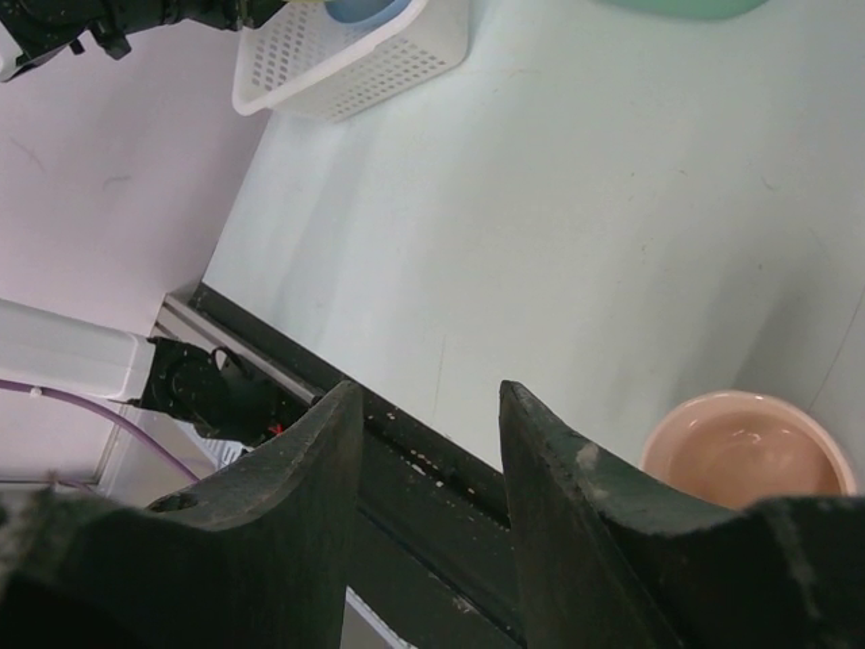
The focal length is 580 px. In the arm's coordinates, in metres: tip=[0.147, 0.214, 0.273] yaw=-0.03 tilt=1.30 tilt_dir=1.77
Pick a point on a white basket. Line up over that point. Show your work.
White basket: at (319, 70)
Spot straight below the gripper: (681, 460)
Error right in the image ≈ -0.241 m
Error up in the image ≈ 0.342 m
Image right, in the arm's axes = (cos(yaw), sin(yaw)) = (cos(-0.03), sin(-0.03)) = (1.000, -0.030)
Image up, in the arm's axes = (-sin(yaw), cos(yaw)) = (0.030, 1.000)
Move = error right × image right + error up × image up = -0.241 × (1.000, -0.030) + 0.342 × (0.030, 1.000) = (-0.231, 0.349) m
Target = tip + move = (0.147, 0.214) + (-0.231, 0.349) = (-0.084, 0.563) m
Distance to move = √((-0.231)² + 0.349²) = 0.419 m
Lined up before the move (within 0.02 m)? 0.419 ≥ 0.02, so no
